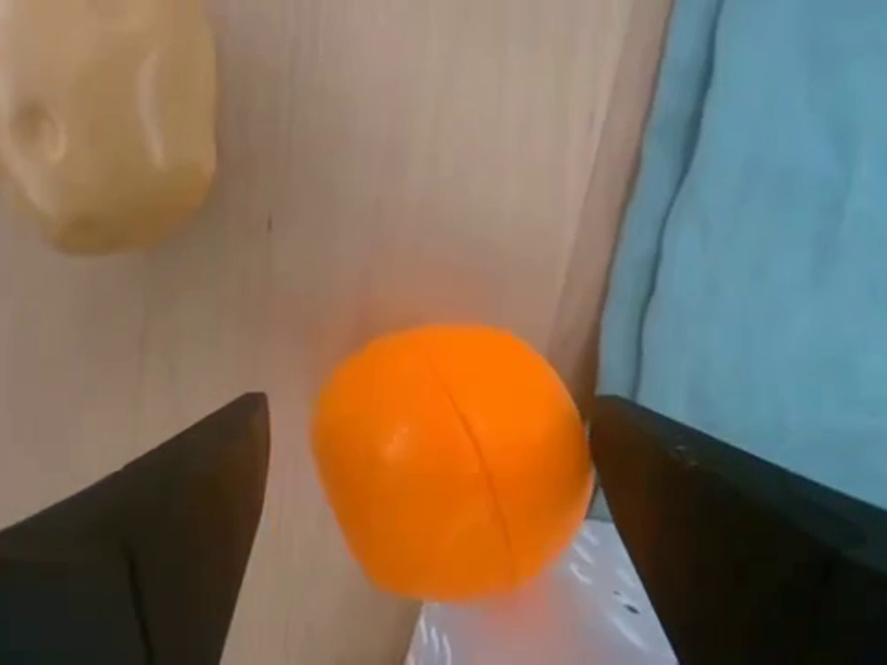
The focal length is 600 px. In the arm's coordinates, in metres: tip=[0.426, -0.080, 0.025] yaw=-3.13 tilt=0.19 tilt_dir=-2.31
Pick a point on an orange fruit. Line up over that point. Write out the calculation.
Orange fruit: at (451, 459)
Spot straight below the gripper: (419, 430)
Error right in the picture ≈ 0.004 m
Error up in the picture ≈ -0.002 m
Picture right, in the arm's axes = (cos(yaw), sin(yaw)) = (cos(-3.13), sin(-3.13)) = (-1.000, -0.012)
Picture up, in the arm's axes = (-sin(yaw), cos(yaw)) = (0.012, -1.000)
Move = error right · picture right + error up · picture up = 0.004 · (-1.000, -0.012) + (-0.002) · (0.012, -1.000) = (-0.004, 0.002) m
Target = tip + move = (0.426, -0.080) + (-0.004, 0.002) = (0.422, -0.078) m
Distance to move = √((-0.004)² + 0.002²) = 0.004 m
Already lined up (within 0.02 m)? 0.004 < 0.02, so yes
